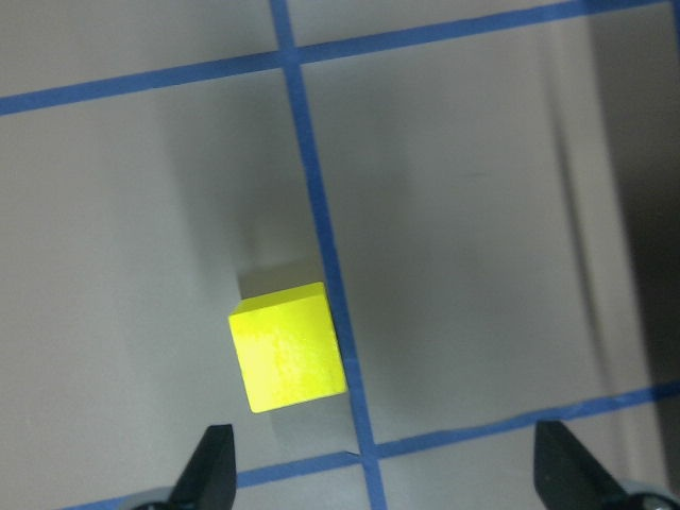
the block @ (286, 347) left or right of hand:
Left
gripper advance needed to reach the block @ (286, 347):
8.6 cm
